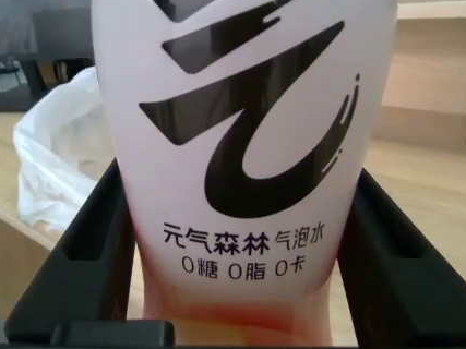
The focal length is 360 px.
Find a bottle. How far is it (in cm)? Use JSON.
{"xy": [245, 53], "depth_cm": 5.8}
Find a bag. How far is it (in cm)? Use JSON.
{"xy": [62, 144], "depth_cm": 54.1}
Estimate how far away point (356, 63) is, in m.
0.063
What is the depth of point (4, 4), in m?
0.843
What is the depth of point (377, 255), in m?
0.080
